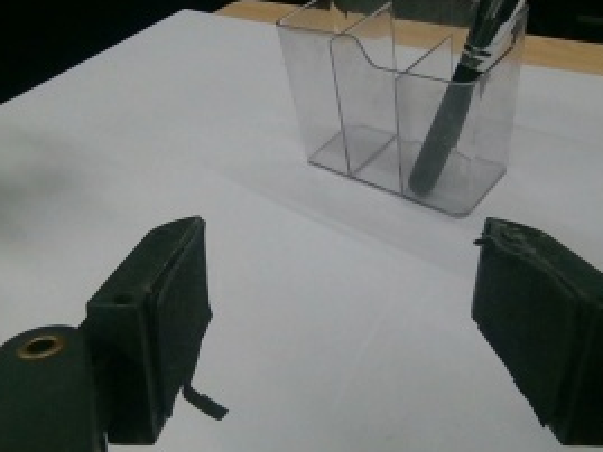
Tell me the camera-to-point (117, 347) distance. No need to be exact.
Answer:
7 cm
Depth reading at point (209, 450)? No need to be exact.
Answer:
21 cm
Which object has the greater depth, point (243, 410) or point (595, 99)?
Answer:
point (595, 99)
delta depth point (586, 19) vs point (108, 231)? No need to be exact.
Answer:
137 cm
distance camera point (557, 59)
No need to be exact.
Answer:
44 cm
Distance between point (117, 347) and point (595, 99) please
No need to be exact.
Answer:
38 cm
